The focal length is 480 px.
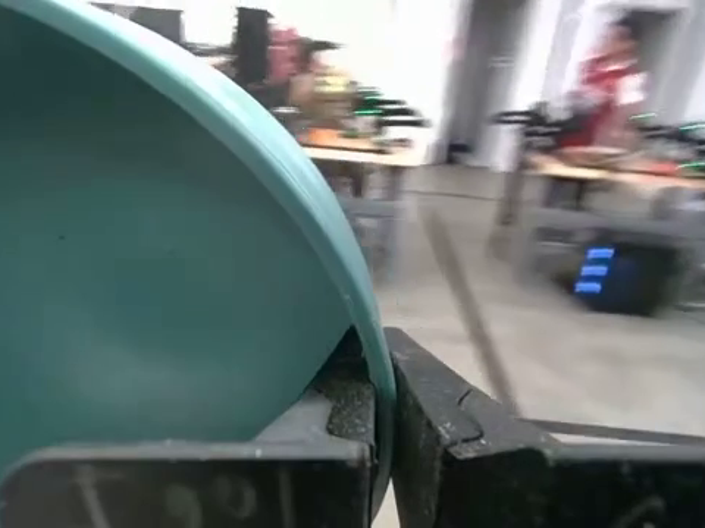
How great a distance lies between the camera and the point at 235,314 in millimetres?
121

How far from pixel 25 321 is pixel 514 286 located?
3.747 meters

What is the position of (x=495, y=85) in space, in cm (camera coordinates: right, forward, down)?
(166.4, 561.4, -208.5)

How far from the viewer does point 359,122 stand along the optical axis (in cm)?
315.4

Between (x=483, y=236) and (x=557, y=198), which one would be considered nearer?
(x=557, y=198)

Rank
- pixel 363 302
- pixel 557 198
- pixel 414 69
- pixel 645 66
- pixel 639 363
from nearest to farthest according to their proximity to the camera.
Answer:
pixel 363 302, pixel 639 363, pixel 557 198, pixel 645 66, pixel 414 69

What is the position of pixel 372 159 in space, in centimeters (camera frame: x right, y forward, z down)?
(11.9, 296.5, -65.2)

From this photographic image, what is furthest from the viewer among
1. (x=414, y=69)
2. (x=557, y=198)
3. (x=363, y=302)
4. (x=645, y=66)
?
(x=414, y=69)

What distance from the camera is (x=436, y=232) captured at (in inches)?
185.18

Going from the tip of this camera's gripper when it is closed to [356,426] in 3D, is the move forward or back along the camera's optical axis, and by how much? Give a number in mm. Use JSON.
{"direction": "back", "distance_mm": 47}

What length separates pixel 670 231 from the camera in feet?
10.785

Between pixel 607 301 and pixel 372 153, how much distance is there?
5.938 feet

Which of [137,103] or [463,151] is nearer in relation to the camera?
[137,103]

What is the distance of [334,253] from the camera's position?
7.6cm

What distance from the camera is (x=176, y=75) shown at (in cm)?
6.7

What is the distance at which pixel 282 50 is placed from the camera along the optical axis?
3.204 meters

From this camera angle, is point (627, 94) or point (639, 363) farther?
point (627, 94)

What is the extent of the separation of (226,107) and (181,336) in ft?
0.254

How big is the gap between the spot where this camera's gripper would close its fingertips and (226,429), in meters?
0.052

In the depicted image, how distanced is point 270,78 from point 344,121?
61.1 cm

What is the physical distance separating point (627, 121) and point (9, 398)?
409.8 cm

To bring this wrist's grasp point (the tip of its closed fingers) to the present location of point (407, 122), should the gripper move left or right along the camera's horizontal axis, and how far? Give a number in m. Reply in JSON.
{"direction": "right", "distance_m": 0.360}

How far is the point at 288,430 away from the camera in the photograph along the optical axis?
0.200 ft

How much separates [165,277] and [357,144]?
315.5cm

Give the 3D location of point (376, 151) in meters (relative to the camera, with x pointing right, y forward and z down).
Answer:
(0.153, 3.102, -0.730)

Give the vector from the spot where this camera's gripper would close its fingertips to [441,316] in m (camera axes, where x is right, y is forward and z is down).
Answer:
(0.560, 2.964, 0.316)

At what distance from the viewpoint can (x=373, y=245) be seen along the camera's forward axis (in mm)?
3705
